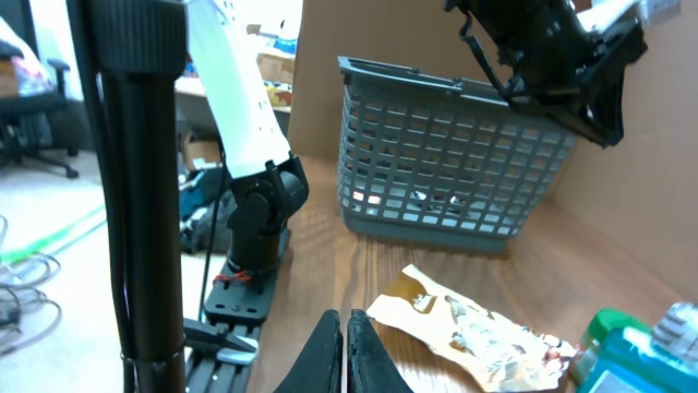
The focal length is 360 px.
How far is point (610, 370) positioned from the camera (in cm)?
31.4

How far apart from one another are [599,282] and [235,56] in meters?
0.711

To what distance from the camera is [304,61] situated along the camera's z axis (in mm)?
874

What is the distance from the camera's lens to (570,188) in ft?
3.182

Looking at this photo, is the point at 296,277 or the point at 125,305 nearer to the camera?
the point at 125,305

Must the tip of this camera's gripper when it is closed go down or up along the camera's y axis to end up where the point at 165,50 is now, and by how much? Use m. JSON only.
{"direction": "up", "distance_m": 0.087}

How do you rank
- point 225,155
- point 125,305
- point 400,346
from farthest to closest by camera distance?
point 400,346 → point 225,155 → point 125,305

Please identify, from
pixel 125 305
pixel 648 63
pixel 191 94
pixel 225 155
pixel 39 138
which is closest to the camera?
pixel 125 305

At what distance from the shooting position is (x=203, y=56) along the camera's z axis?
0.348 m

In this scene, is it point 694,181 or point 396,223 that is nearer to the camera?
point 396,223

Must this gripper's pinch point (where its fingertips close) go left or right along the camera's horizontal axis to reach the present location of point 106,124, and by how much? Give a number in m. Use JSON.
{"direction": "left", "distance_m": 0.090}

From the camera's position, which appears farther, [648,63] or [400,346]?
[648,63]

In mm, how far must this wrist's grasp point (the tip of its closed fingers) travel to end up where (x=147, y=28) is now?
117

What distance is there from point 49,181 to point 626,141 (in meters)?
2.587

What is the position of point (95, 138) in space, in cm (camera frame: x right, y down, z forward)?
(-9.7, -2.2, 13.6)

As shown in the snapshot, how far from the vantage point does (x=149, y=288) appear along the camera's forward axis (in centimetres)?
16.5

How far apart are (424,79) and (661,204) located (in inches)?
21.86

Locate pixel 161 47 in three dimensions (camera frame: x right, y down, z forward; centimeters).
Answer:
(-6.5, -5.3, 12.5)

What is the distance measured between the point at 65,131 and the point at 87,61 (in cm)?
274.4

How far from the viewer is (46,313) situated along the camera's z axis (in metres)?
1.229

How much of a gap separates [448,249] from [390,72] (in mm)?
382

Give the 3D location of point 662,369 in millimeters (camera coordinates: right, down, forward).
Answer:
(259, 142, 287)

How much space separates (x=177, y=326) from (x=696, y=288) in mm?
874

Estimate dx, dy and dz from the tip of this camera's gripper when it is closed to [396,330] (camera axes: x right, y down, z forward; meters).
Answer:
(0.064, 0.133, 0.347)

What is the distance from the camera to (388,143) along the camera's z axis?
0.549 m

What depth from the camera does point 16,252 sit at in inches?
56.66

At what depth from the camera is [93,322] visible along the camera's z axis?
48.70 inches
